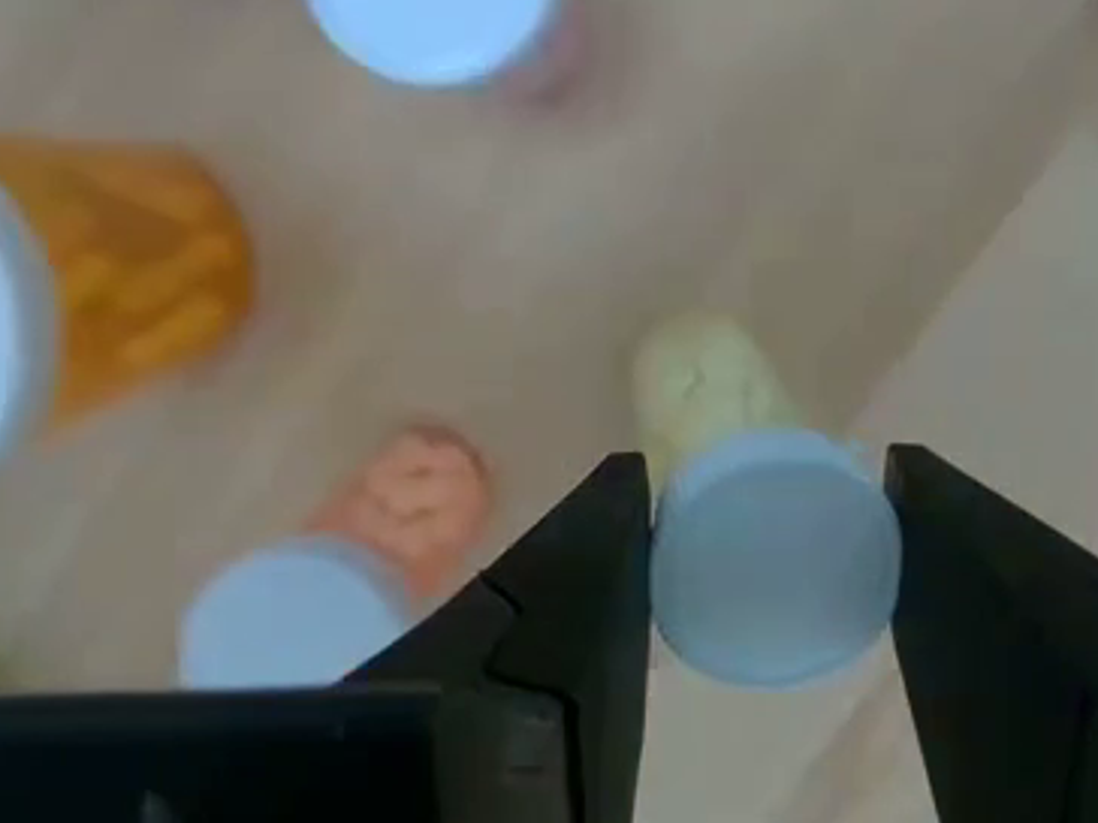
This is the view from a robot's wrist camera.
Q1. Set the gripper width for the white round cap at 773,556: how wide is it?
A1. 2.4 centimetres

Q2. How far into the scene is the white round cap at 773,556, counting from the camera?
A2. 9.3 centimetres

